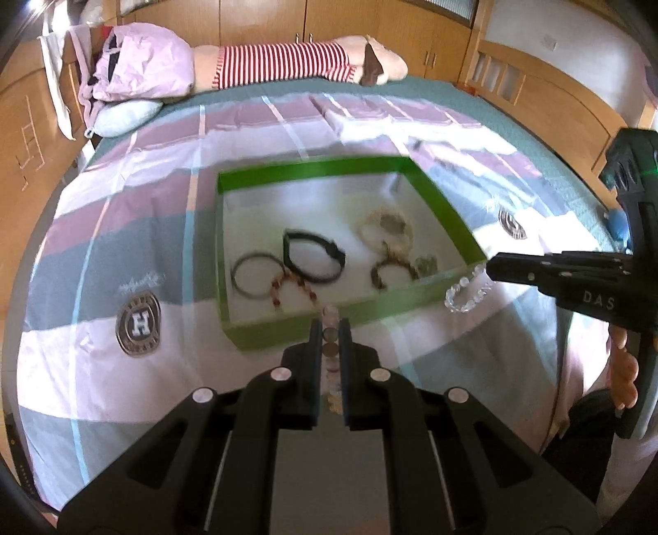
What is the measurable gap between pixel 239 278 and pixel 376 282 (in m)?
0.160

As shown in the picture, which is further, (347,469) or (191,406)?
(347,469)

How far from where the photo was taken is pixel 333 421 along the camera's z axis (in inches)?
7.98

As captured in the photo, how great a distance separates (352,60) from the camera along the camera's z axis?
2.522 feet

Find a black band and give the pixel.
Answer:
[315, 259]

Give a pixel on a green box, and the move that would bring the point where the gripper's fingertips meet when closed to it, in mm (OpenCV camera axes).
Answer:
(288, 325), offset (-33, 18, 72)

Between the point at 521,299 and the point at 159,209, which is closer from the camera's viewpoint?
the point at 521,299

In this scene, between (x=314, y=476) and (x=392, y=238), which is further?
(x=392, y=238)

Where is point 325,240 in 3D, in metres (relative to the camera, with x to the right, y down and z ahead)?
(-0.005, -0.026, 0.304)

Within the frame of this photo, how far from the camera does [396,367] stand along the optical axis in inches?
9.41

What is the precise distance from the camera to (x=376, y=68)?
775 millimetres

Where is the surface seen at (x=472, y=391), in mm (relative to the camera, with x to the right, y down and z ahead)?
(161, 146, 224)

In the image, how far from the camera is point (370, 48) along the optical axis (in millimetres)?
751

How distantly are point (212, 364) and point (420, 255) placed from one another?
0.283 meters

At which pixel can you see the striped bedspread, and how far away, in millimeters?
[123,255], 278 millimeters

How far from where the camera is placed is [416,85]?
0.952 meters

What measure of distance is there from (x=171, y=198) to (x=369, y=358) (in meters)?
0.403

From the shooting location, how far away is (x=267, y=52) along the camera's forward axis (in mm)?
692

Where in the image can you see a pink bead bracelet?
[330, 336]

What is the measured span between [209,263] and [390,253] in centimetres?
22.5

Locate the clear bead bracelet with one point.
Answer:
(469,294)

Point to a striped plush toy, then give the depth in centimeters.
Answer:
(288, 66), 74.3 centimeters

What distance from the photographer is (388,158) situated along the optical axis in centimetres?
34.5
